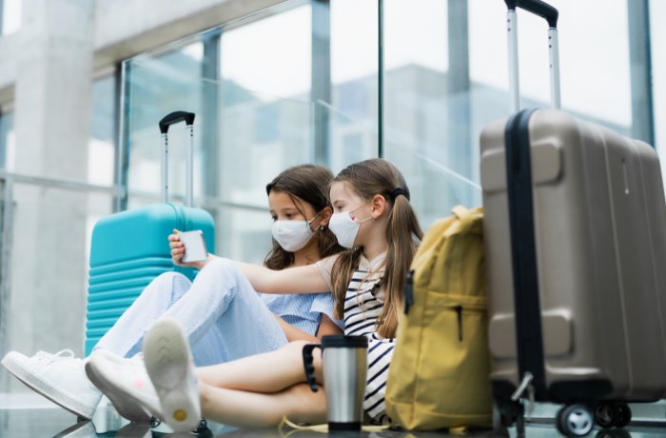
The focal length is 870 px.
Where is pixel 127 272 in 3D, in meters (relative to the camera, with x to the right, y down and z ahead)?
(-0.70, 0.18, 2.96)

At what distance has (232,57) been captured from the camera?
4656mm

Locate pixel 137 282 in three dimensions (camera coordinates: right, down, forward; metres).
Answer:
(-0.65, 0.21, 2.91)

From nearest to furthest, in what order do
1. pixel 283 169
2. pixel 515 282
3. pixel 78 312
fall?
pixel 515 282, pixel 283 169, pixel 78 312

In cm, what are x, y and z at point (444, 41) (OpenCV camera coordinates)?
(37, -59, 292)

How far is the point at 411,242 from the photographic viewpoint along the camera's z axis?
2.16 metres

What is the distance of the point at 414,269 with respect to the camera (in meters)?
1.71

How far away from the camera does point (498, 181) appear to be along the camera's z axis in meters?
1.68

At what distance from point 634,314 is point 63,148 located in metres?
5.06

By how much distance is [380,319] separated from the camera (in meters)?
2.04

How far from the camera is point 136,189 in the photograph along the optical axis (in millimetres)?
3926

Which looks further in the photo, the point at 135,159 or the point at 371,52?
the point at 135,159

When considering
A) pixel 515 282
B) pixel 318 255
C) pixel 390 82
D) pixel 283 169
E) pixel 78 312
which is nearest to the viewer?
pixel 515 282

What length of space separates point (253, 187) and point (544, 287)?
2595 millimetres

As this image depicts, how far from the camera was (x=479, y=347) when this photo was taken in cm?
174

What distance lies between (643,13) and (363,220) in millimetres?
987

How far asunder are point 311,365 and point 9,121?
5.33 metres

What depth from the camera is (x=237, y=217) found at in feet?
13.5

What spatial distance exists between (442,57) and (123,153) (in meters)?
1.56

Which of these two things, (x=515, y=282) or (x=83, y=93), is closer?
(x=515, y=282)

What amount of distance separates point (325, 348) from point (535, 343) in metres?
0.42

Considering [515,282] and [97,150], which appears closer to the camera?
[515,282]

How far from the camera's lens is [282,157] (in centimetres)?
382
